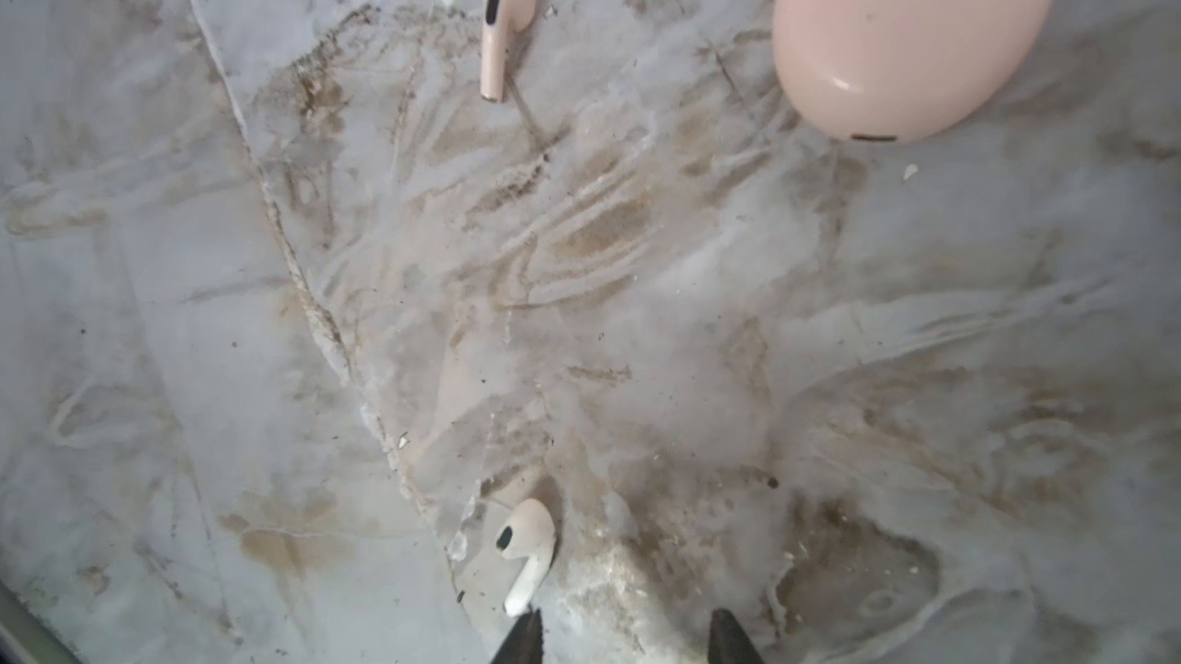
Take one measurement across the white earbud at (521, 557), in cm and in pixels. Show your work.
True span ~ 1.7 cm
Edge pixels: (495, 544), (548, 571)
Span in the image = sqrt((548 - 495)**2 + (571 - 544)**2) = 59 px
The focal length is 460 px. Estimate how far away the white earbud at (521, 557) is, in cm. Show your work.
Depth = focal length * true span / span in the image = 460 * 1.7 / 59 = 13.3 cm
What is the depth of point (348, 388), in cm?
15.3
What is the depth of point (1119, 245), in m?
0.092
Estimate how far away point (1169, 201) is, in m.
0.090
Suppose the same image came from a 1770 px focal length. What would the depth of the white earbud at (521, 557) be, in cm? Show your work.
Depth = focal length * true span / span in the image = 1770 * 1.7 / 59 = 51.0 cm
